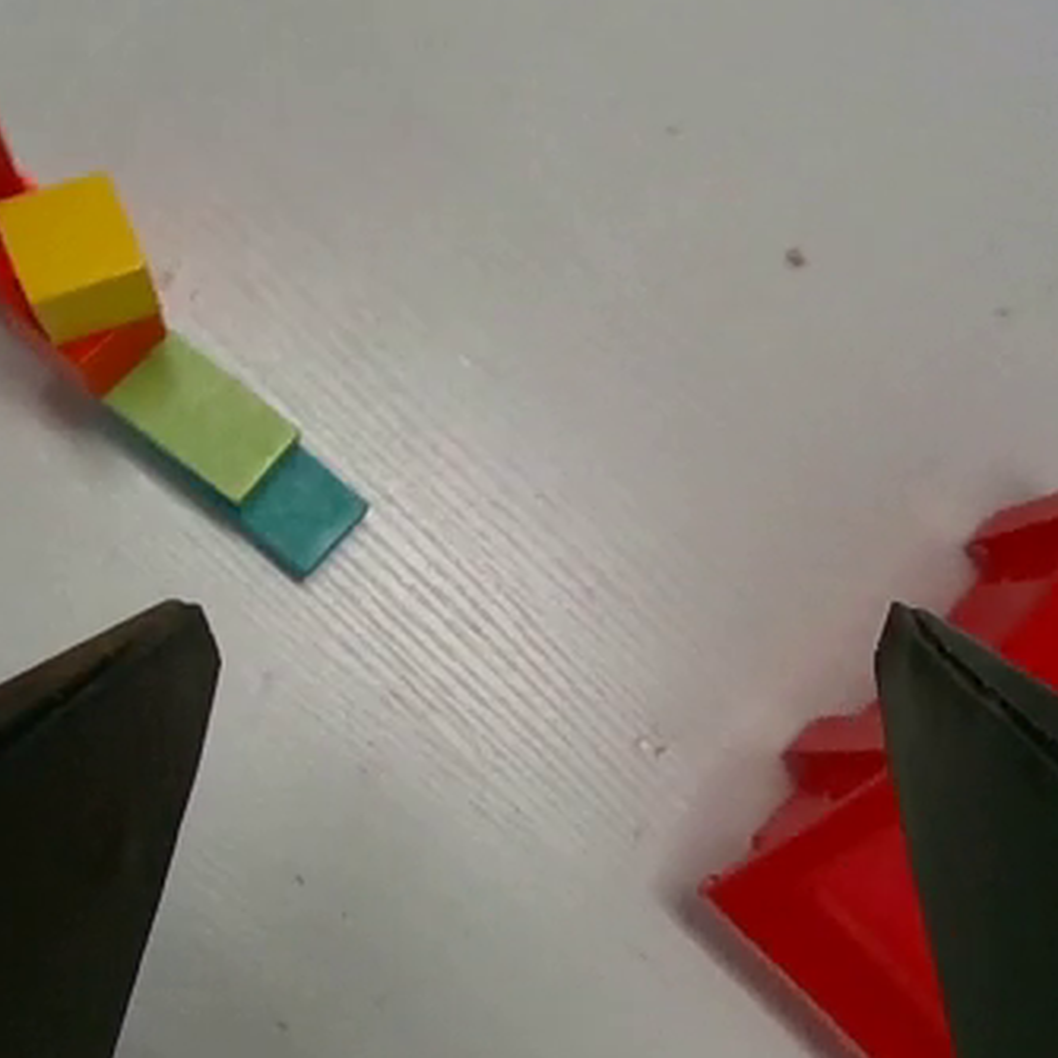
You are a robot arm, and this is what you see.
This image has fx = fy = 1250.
Question: For a person standing opposite the camera and facing it, which side of the yellow cube seen at (71, 242) is the teal block seen at (302, 511) on from their point of view, left or right?
Answer: left

Question: Hit the teal block seen at (302, 511) sideways toward the nearest side edge of the frame. Which way is that, left or right?
Answer: left

